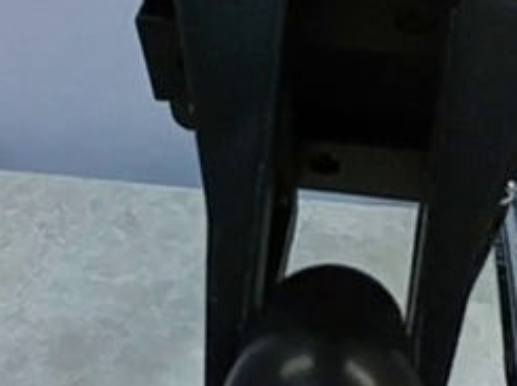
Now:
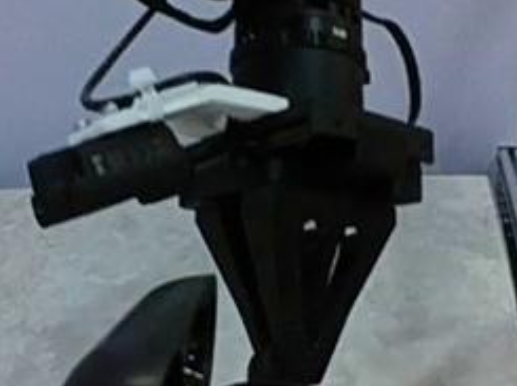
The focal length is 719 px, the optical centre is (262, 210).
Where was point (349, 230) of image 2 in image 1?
moved
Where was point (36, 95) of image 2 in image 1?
[52, 81]
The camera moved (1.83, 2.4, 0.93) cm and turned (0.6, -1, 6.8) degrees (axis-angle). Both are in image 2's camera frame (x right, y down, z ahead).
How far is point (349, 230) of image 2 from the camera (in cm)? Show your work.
In image 1: it moved, so can't triangulate
Depth ~ 27.7 cm
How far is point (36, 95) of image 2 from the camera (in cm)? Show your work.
In image 1: (52, 81)
Lens distortion: too large to triangulate
Depth ~ 90.3 cm
